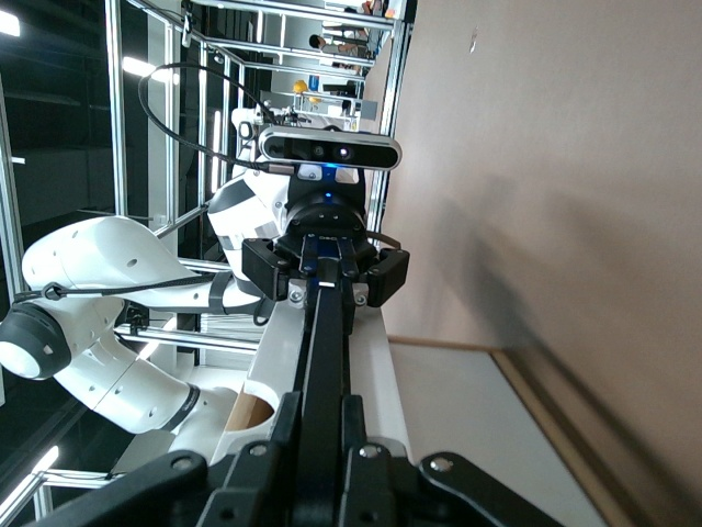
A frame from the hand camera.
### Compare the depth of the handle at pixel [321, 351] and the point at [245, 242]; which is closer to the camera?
The handle at pixel [321, 351].

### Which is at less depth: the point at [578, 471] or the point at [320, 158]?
The point at [578, 471].

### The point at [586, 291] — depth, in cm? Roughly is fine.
~27 cm.

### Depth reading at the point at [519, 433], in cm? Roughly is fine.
~26 cm.

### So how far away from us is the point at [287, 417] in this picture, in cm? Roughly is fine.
~14 cm.

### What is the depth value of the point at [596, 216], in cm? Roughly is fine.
~27 cm.

